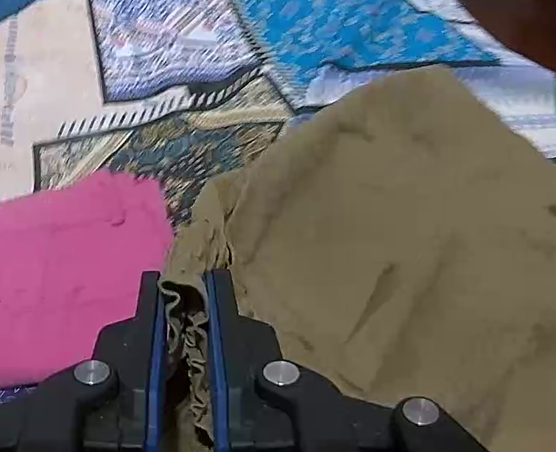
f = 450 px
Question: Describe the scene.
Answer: A dark gripper with blue-edged fingers is at a large piece of olive-brown fabric. A bright pink piece lies to the left, and patterned fabric in blue, white and dark tones is spread behind them.

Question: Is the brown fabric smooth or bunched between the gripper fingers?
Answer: The brown fabric is bunched up between the gripper fingers.

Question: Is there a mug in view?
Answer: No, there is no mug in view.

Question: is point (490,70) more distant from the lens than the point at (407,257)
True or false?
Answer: True.

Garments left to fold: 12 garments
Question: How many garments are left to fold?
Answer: There are 12 garments left to fold.

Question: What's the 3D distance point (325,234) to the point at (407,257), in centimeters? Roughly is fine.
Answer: 3 cm.

